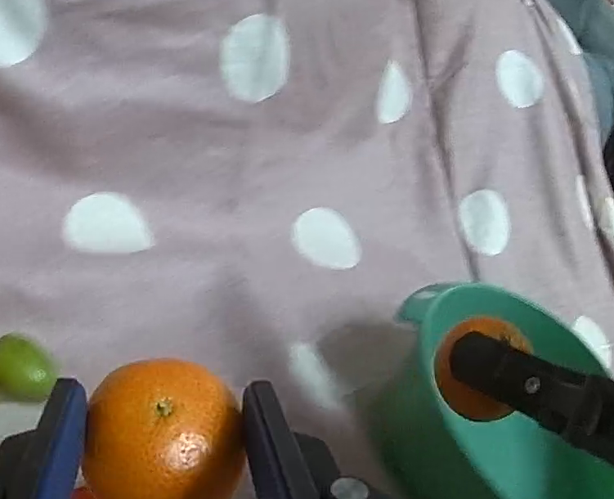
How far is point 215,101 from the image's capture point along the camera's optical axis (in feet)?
1.202

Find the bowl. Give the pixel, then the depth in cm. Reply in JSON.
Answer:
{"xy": [454, 460], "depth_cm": 21.7}

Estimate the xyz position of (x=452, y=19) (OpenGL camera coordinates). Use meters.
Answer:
(0.179, 0.254, -0.513)

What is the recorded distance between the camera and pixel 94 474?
10.1 centimetres

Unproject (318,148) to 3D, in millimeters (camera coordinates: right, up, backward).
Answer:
(13, 95, -471)

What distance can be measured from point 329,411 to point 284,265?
0.167 meters

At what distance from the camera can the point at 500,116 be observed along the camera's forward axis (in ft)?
1.783

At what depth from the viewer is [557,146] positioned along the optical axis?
55.9cm

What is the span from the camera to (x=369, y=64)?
1.540 ft

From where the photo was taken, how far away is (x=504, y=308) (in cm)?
36.1

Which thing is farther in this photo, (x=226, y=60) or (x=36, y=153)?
(x=226, y=60)

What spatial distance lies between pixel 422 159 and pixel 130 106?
325mm

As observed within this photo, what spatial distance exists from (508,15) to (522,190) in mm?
215

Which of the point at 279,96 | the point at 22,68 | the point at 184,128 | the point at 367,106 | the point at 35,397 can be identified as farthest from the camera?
the point at 367,106

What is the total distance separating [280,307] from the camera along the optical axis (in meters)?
0.336

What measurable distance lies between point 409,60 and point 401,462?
422mm

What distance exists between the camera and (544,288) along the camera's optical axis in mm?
521

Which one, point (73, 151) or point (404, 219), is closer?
point (73, 151)
